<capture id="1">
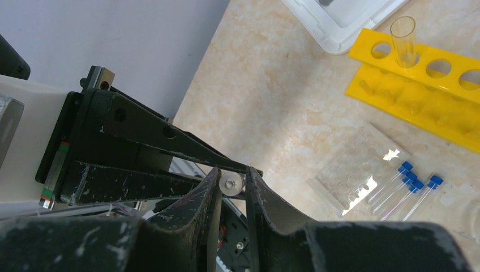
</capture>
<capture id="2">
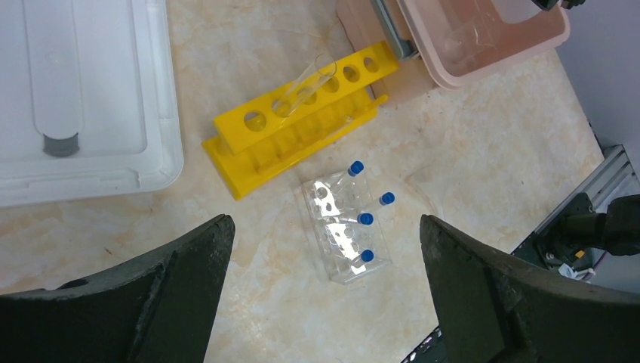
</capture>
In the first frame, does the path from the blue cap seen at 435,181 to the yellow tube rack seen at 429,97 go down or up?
up
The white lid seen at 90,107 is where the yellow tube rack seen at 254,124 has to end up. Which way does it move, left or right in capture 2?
left
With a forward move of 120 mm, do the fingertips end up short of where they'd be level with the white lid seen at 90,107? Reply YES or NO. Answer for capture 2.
YES
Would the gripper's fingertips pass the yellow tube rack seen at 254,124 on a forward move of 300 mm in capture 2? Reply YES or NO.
YES
